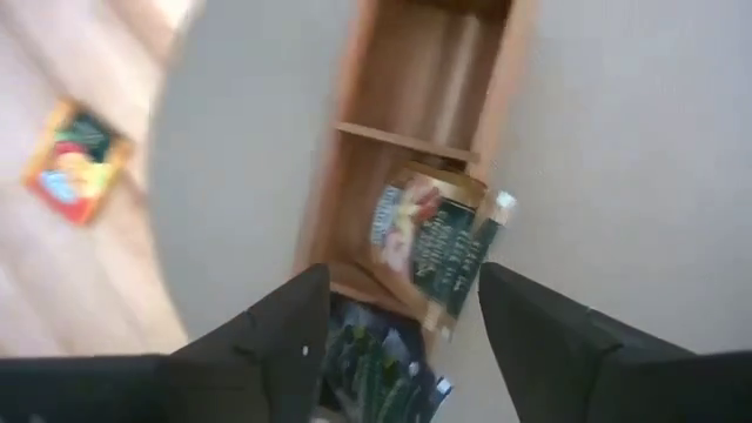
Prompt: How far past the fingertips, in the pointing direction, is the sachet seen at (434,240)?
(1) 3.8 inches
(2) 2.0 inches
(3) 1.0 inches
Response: (2)

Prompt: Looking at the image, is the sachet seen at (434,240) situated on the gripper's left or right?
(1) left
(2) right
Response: (2)

